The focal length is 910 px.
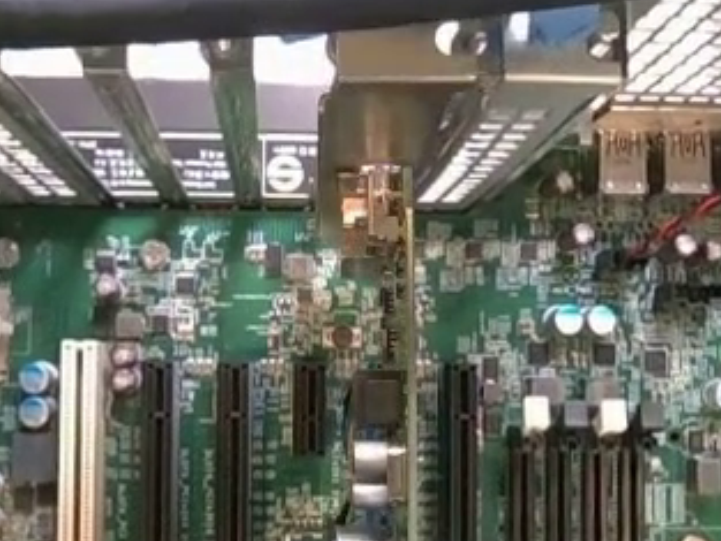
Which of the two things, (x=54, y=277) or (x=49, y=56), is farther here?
(x=54, y=277)

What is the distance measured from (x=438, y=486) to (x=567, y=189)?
0.09 metres

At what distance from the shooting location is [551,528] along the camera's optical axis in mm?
248

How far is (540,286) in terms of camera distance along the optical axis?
26.0 centimetres

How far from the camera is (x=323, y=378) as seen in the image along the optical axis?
247 millimetres

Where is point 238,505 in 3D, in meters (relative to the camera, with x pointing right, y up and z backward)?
(-0.033, -0.064, -0.241)

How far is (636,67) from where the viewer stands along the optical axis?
0.21 m

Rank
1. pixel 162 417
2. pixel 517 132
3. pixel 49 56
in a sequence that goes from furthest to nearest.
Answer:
pixel 162 417 > pixel 517 132 > pixel 49 56

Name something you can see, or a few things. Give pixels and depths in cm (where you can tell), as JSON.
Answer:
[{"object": "gpu", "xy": [369, 461]}, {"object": "motherboard", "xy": [673, 332], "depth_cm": 26.2}]

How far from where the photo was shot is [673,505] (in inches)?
10.03

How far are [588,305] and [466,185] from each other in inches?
2.35

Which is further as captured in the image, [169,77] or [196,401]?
[196,401]

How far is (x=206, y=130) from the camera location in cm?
18.5

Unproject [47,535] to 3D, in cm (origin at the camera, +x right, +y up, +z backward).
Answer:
(-8.5, -7.2, -23.7)

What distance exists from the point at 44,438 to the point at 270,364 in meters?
0.06

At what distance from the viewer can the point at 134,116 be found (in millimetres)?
172

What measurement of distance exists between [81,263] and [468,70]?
0.455ft

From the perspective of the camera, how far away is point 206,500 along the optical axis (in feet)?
0.80
